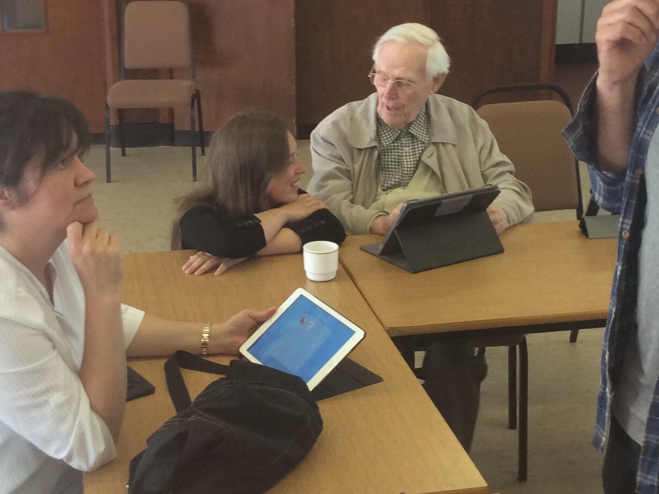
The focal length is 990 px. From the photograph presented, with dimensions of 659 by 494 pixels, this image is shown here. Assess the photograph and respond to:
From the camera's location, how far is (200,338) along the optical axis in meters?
2.07

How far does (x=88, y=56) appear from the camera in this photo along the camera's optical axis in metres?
6.30

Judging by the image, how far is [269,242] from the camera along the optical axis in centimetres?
260

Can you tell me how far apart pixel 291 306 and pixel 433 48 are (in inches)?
47.7

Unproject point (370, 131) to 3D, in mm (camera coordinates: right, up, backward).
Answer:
(124, 349, -2993)

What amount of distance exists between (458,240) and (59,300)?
107 cm

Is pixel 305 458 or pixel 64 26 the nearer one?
pixel 305 458

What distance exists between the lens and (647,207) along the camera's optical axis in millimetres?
1576

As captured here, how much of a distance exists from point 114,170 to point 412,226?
3811 millimetres

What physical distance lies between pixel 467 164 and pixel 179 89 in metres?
3.00

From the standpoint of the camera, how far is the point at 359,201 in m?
3.04

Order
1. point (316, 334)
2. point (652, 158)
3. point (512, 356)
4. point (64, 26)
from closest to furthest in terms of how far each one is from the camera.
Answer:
point (652, 158) < point (316, 334) < point (512, 356) < point (64, 26)

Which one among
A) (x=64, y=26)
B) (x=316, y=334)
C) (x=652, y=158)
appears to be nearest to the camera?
(x=652, y=158)

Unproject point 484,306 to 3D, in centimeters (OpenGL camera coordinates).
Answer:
(35, -13, -227)

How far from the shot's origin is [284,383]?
171cm

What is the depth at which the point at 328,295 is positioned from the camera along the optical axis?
7.70 feet

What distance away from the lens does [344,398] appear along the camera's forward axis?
6.09 feet

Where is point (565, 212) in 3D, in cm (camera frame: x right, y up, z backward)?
(118, 17, -497)

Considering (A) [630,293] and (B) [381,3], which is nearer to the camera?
(A) [630,293]

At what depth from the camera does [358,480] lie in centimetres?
159

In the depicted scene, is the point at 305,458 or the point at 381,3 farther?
the point at 381,3

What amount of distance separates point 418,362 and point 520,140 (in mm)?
851

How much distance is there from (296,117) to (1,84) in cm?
189
